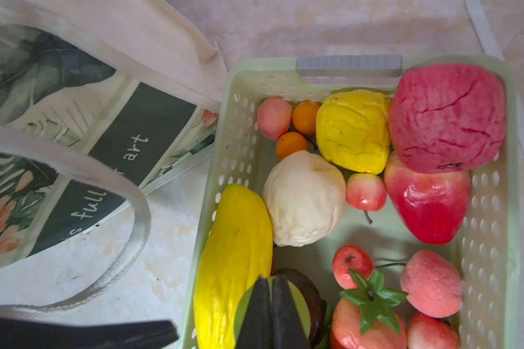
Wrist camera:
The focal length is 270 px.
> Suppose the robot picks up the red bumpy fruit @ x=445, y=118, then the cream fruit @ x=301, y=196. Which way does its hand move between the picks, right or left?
Left.
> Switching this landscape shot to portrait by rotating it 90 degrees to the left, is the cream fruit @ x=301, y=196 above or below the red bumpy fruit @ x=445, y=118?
Below.
